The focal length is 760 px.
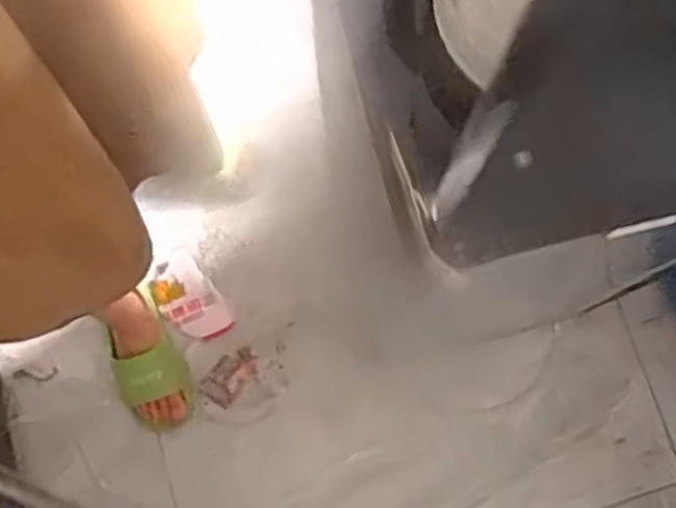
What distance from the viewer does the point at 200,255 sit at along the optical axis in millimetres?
1374

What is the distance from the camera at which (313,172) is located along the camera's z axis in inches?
53.69

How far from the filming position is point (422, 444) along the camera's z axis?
1271mm

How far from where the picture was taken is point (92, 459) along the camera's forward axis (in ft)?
4.36

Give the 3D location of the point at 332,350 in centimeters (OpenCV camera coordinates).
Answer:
(-0.9, 16.9, 132.2)

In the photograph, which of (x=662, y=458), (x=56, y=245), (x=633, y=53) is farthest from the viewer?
(x=662, y=458)

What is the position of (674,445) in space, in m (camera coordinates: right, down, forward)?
(0.568, 0.322, 1.262)

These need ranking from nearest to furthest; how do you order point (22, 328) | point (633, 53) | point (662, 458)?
point (633, 53), point (22, 328), point (662, 458)

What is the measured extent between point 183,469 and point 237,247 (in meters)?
0.39

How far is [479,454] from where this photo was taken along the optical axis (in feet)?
4.16

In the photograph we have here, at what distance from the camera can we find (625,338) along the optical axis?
4.324 feet

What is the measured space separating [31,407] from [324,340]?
1.740 feet

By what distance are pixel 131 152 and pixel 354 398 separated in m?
0.67

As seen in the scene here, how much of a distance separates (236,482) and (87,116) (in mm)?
796

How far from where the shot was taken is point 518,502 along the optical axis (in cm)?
124.5

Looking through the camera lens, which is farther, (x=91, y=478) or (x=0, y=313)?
(x=91, y=478)

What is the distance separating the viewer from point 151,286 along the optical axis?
4.486 feet

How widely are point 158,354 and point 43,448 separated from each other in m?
0.27

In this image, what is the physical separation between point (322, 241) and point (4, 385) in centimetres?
61.1

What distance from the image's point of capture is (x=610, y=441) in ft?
4.16

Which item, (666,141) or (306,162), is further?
(306,162)

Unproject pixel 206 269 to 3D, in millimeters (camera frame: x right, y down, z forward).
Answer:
(-236, 27, 1370)
